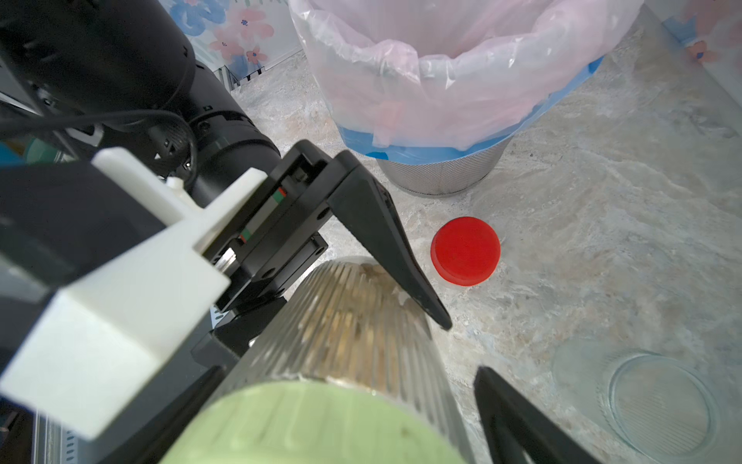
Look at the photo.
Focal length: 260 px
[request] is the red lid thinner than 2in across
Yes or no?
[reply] No
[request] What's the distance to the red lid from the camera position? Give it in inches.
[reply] Around 11.1in
